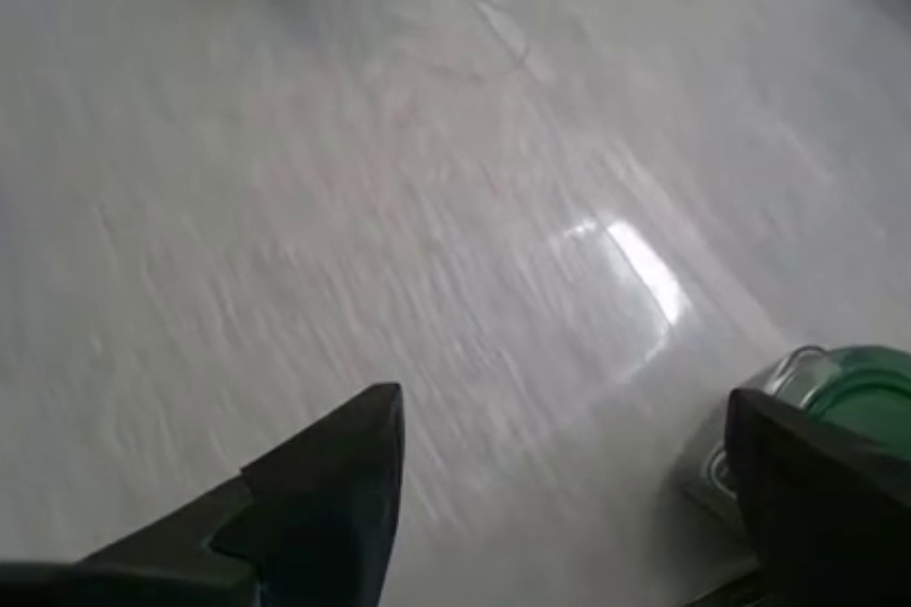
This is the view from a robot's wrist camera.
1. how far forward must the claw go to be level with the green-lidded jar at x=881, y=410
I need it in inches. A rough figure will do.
1in
